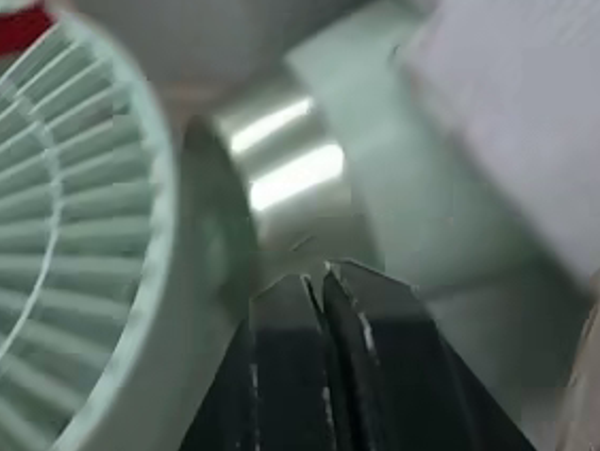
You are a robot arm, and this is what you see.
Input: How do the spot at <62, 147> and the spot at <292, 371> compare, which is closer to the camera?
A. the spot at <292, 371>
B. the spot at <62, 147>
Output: A
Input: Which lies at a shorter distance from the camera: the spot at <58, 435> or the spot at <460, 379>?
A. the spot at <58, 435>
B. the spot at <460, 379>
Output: B
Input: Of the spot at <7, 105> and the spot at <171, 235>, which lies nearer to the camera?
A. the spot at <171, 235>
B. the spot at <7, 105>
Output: A
